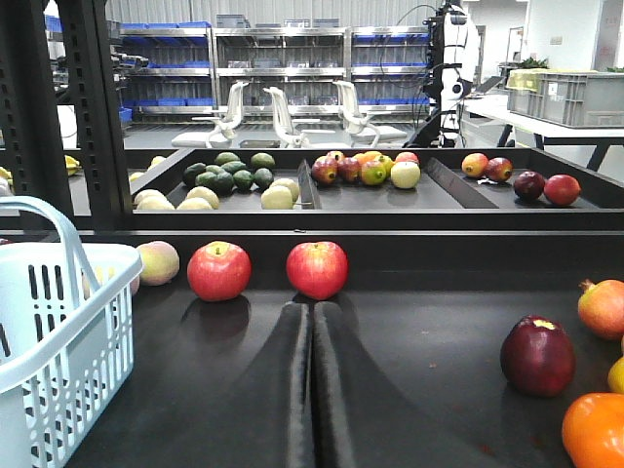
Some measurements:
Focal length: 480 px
Query: Was the camera aimed too far right to have the basket handle centred?
Result: yes
Query: Shifting the gripper to the camera's left: is that moving closer to the basket handle?
Result: yes
